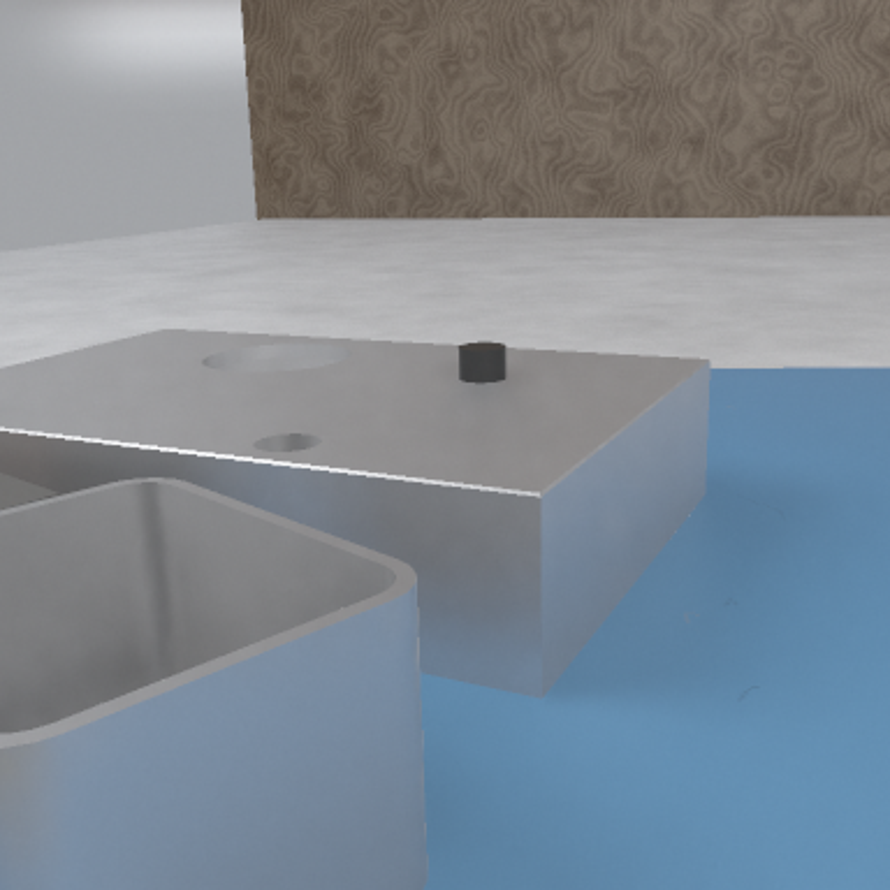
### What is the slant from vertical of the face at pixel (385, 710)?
Approx. 0°.

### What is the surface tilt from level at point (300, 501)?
Approx. 90°.

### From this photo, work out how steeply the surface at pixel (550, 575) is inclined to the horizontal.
Approx. 90°.

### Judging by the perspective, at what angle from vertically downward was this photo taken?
Approx. 75°.

